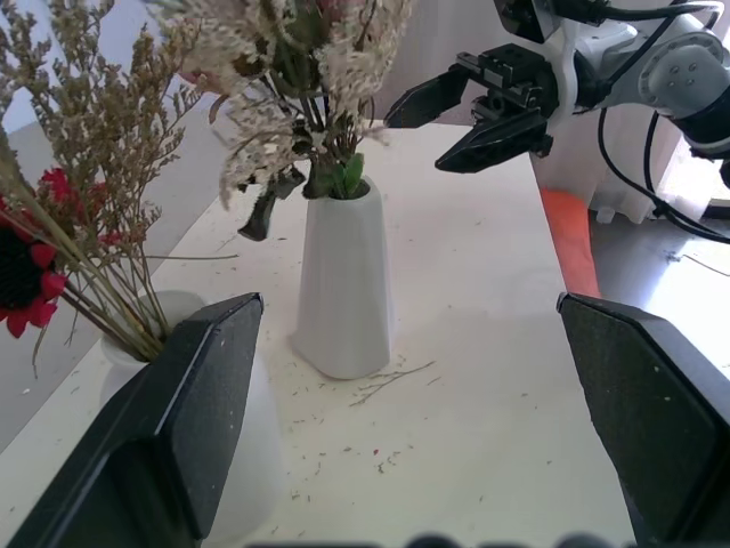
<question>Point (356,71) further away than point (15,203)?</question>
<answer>yes</answer>
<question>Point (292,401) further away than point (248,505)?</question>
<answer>yes</answer>
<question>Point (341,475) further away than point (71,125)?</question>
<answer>yes</answer>
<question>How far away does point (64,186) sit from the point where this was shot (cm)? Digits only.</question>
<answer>14.9</answer>
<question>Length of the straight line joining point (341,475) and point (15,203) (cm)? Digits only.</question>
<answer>22.8</answer>
